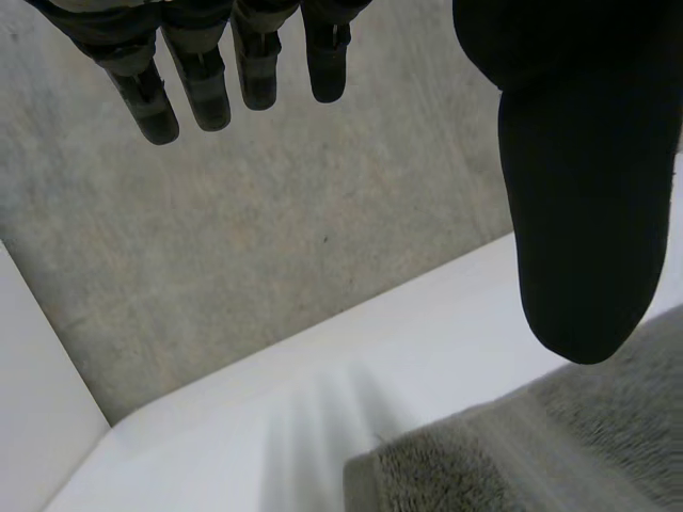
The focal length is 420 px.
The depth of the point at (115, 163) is 0.517 meters.
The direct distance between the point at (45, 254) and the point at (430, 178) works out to 0.505 meters.
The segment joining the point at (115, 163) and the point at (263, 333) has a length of 0.284 meters.
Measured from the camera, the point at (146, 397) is 0.555 meters away.
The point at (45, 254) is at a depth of 0.519 meters.
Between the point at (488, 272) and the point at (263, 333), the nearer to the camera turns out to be the point at (488, 272).
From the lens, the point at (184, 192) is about 0.531 meters away.
